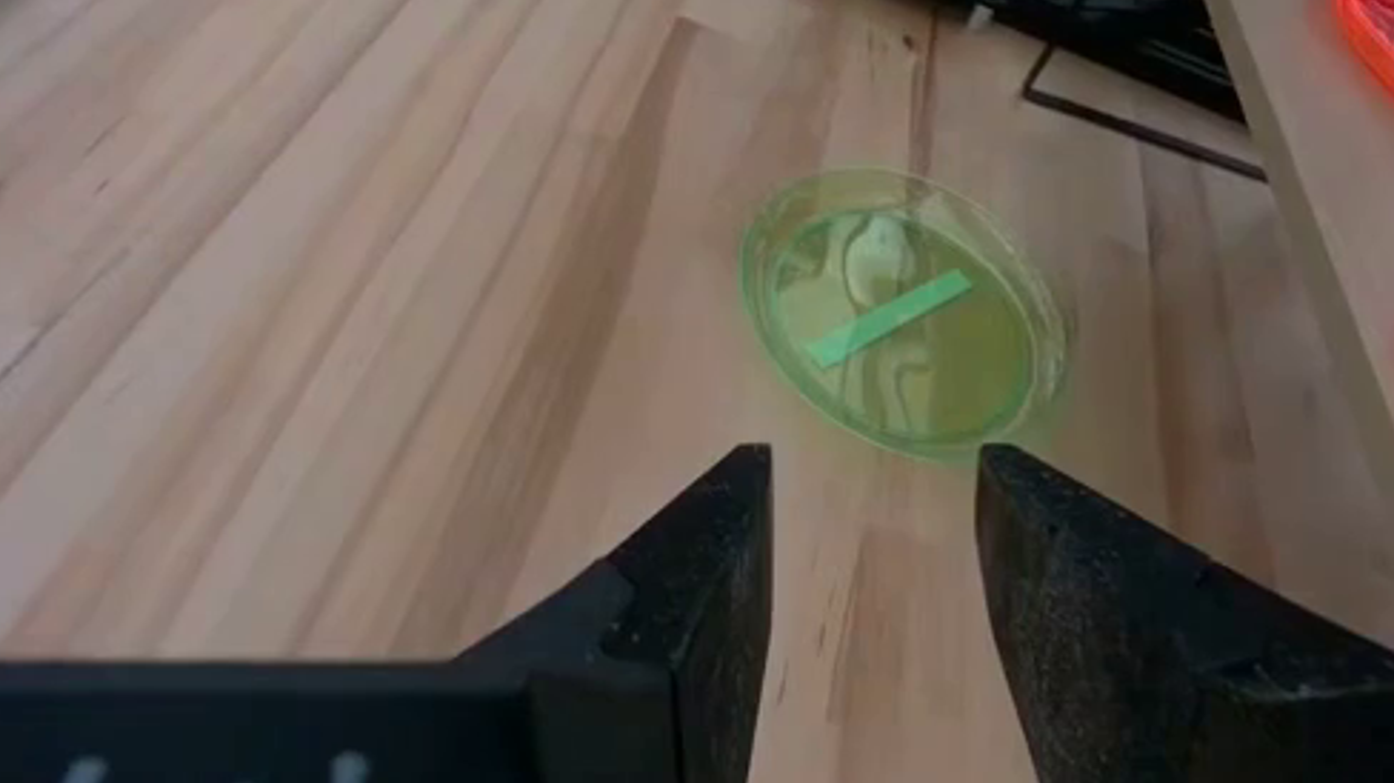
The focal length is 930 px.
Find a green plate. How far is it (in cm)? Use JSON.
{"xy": [909, 327], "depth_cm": 41.4}
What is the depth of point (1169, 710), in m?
0.064
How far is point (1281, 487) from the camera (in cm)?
43.2
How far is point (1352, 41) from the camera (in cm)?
36.9
